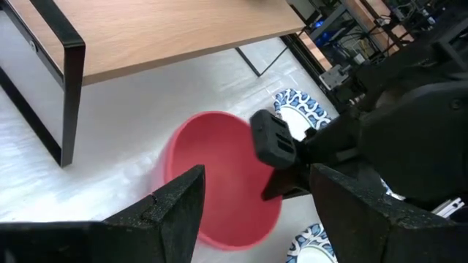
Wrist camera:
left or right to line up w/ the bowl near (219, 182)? left
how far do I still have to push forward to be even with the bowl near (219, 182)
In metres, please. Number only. 0.172
